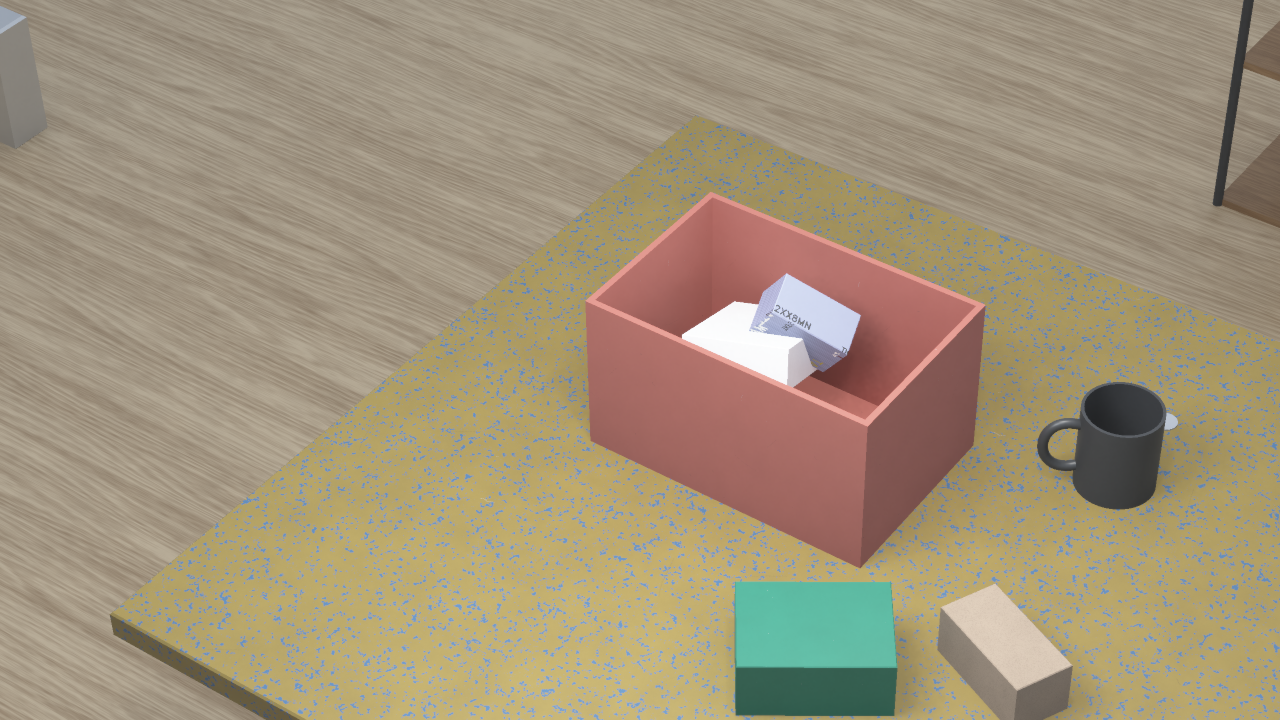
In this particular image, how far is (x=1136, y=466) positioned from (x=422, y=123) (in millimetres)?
1895

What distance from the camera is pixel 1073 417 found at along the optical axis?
2.563m

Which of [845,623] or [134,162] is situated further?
[134,162]

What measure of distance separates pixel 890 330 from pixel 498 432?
1.257 feet

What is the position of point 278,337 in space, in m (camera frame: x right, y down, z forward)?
(-0.498, -0.031, 3.715)

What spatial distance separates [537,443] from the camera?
2.546 metres

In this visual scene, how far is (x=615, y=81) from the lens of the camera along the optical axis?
417.7 centimetres

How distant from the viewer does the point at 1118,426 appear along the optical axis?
249.8cm

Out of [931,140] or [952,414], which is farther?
[931,140]

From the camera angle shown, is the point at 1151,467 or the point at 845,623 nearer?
the point at 845,623

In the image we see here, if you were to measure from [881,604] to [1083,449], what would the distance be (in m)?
0.281

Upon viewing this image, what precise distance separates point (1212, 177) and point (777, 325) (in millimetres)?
1700

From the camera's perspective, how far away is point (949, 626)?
2.297m

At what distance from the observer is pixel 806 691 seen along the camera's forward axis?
2.258 m

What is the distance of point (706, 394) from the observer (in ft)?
7.900

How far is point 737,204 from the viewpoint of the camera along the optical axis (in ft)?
8.351

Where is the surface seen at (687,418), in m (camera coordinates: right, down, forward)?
(0.043, 0.053, 2.443)
